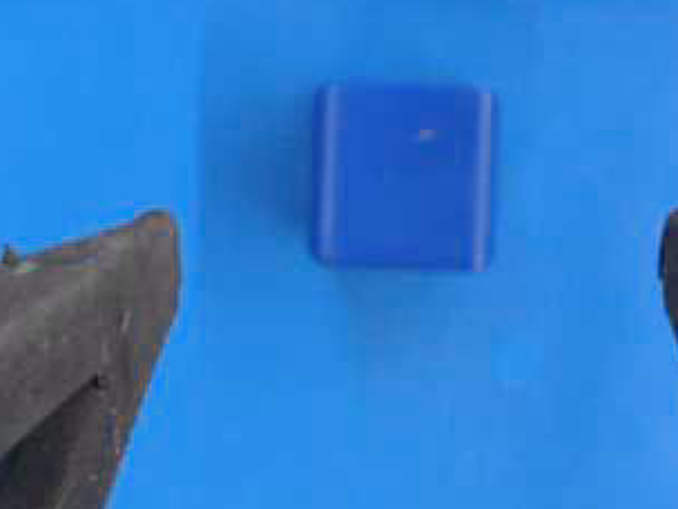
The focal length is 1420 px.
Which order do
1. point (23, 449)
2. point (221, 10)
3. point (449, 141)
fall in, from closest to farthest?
point (23, 449)
point (449, 141)
point (221, 10)

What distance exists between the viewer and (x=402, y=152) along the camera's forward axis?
0.311 m

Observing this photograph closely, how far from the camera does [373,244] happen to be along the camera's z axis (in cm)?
31.3

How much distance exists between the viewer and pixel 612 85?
1.156 ft

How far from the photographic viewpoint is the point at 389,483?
1.186 ft

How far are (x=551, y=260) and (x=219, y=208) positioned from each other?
0.084 meters

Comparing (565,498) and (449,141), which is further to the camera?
(565,498)

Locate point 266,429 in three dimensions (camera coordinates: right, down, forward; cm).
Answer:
(-1.8, 4.4, 36.0)

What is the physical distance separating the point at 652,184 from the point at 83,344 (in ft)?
0.798

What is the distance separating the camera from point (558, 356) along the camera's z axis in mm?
357

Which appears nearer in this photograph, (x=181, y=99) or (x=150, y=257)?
(x=150, y=257)

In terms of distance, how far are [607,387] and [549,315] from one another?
0.077 ft

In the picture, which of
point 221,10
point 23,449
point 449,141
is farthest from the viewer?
point 221,10

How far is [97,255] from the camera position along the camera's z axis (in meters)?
0.142

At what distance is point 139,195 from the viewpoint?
355mm

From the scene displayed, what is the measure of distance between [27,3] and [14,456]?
0.232 metres

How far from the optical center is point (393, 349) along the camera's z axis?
14.07 inches

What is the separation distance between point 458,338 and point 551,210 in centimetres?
4.0

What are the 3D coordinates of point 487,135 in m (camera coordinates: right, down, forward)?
(0.033, -0.026, 0.313)

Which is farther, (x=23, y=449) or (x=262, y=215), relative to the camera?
(x=262, y=215)

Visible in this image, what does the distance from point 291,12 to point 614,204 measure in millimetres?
94

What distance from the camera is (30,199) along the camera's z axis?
355 millimetres

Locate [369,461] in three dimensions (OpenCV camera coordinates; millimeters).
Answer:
(8, 52, 361)
